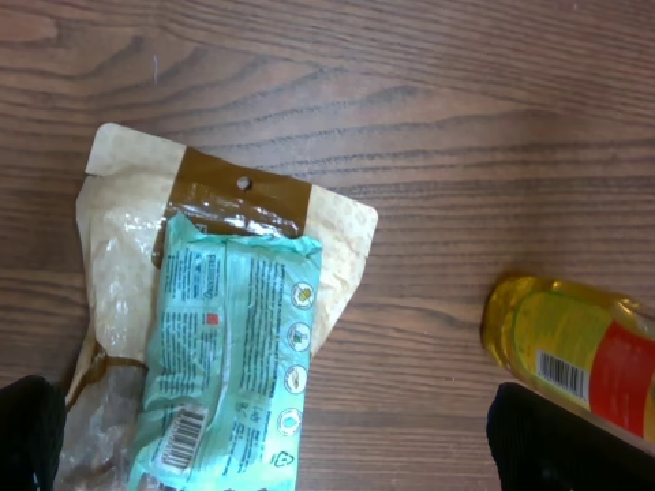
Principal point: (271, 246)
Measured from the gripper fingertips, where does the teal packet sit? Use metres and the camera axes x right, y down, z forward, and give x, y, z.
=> (-0.022, 0.050, 0.103)
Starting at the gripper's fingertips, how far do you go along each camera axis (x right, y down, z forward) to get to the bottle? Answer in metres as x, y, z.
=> (0.154, 0.011, 0.126)
